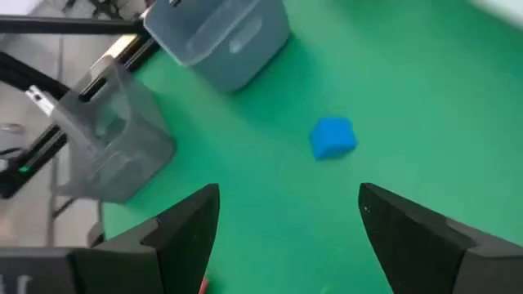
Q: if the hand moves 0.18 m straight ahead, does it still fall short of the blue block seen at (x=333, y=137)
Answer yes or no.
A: no
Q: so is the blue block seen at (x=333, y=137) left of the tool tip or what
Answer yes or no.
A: no
